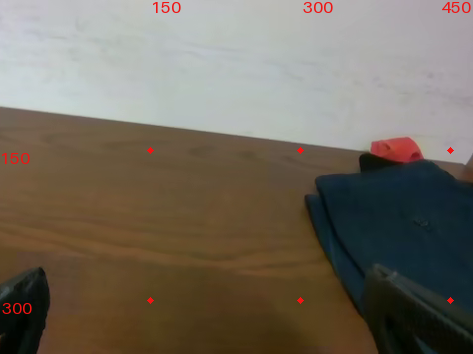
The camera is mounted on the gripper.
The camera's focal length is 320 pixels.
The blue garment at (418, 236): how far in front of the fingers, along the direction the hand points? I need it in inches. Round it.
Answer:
9
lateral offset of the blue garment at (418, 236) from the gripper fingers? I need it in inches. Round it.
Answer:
9 right
